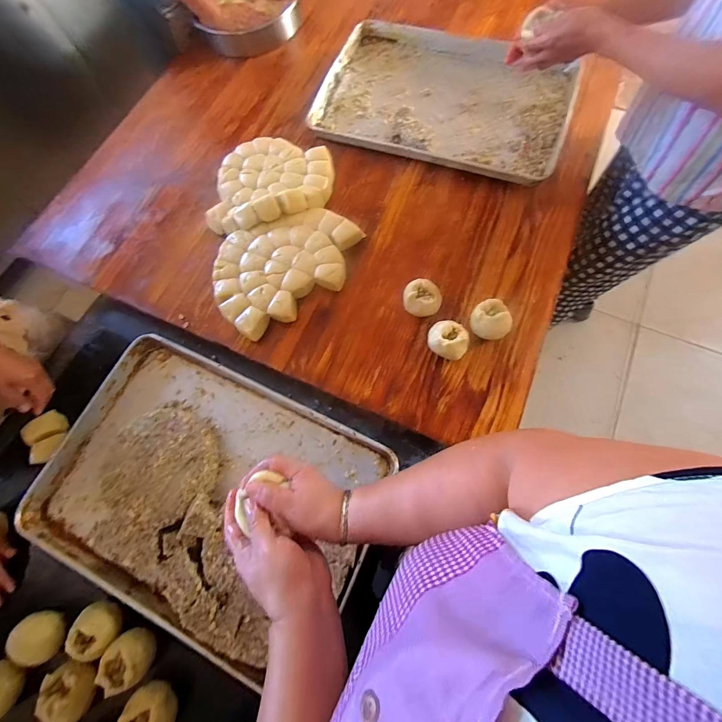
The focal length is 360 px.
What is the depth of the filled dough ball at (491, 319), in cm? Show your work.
Edge pixels: (468, 321), (513, 321)
Real span ~ 8.5 cm
Span in the image = 513 - 468 = 45 px
Distance from the camera = focal length * real span / span in the image = 360 * 8.5 / 45 = 68.0 cm
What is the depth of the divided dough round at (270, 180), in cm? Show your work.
Edge pixels: (205, 214), (335, 176)
Real span ~ 31.3 cm
Span in the image = sqrt((335 - 205)**2 + (214 - 176)**2) = 135 px
Distance from the camera = focal length * real span / span in the image = 360 * 31.3 / 135 = 83.5 cm
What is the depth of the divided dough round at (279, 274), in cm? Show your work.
Edge pixels: (216, 304), (358, 226)
Real span ~ 34.4 cm
Span in the image = sqrt((358 - 216)**2 + (304 - 226)**2) = 162 px
Distance from the camera = focal length * real span / span in the image = 360 * 34.4 / 162 = 76.4 cm
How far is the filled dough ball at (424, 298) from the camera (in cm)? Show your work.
Edge pixels: (422, 278), (422, 318)
Real span ~ 8.0 cm
Span in the image = 318 - 278 = 40 px
Distance from the camera = focal length * real span / span in the image = 360 * 8.0 / 40 = 72.0 cm
